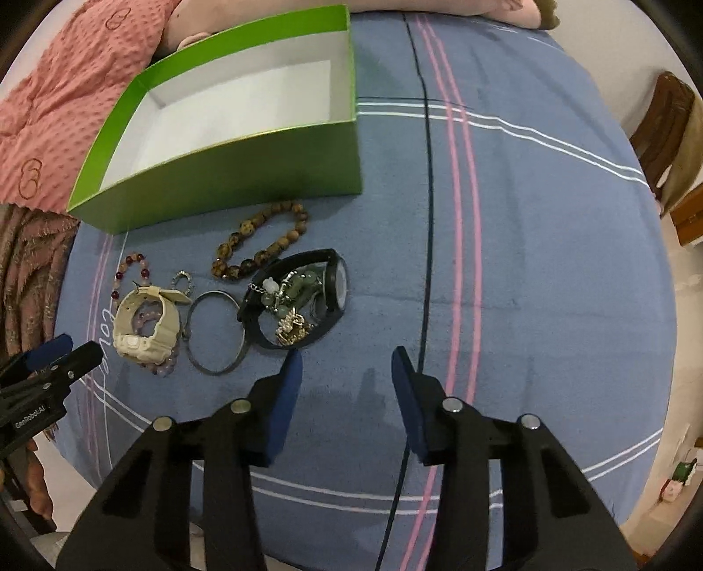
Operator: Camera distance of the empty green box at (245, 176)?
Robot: The camera is separated from the empty green box at (245, 176) by 16 centimetres.
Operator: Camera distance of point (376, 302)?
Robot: The camera is separated from point (376, 302) by 17 centimetres.
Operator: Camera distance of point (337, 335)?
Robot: The camera is separated from point (337, 335) by 17 centimetres.
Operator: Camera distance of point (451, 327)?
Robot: The camera is separated from point (451, 327) by 16 centimetres.
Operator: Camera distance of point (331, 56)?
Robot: The camera is separated from point (331, 56) by 22 centimetres.
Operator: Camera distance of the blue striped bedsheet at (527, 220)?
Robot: The camera is separated from the blue striped bedsheet at (527, 220) by 17 centimetres.
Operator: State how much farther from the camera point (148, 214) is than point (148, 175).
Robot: Depth-wise, point (148, 214) exceeds point (148, 175) by 5 centimetres.
